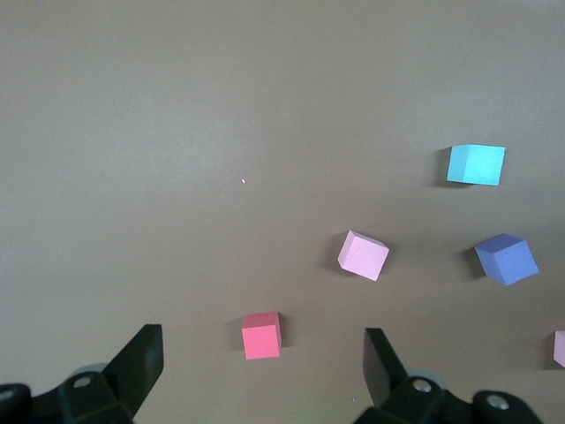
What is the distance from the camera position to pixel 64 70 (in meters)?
0.60

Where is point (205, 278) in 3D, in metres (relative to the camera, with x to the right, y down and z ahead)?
(-0.151, 0.119, 0.648)

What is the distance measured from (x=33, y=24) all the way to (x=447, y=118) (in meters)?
0.74

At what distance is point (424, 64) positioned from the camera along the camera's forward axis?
58.4 centimetres

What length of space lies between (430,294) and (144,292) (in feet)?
1.79

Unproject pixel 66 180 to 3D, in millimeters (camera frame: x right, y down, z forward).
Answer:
(-403, -65, 626)

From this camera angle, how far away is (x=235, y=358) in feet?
2.20

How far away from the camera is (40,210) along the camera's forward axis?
635mm

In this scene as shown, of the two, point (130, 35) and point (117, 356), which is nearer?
point (117, 356)

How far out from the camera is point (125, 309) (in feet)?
2.17

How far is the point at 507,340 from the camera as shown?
65.3cm

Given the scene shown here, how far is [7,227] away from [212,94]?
462mm

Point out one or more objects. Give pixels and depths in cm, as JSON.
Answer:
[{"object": "red cube", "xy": [260, 336], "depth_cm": 60.1}]

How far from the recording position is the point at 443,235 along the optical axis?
0.63 metres

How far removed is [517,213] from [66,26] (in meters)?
0.86

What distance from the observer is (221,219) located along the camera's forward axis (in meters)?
0.63

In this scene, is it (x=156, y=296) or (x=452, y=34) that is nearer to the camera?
(x=452, y=34)

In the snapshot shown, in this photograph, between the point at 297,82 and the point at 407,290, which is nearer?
the point at 297,82
